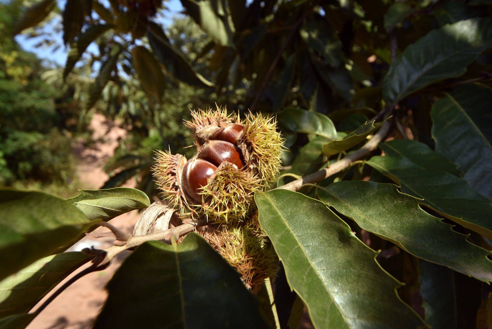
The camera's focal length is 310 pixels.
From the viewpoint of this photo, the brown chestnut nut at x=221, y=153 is 18.1 centimeters away.
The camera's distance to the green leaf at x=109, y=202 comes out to 16.1 centimeters.
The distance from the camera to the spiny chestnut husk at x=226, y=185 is 17.2 centimeters.
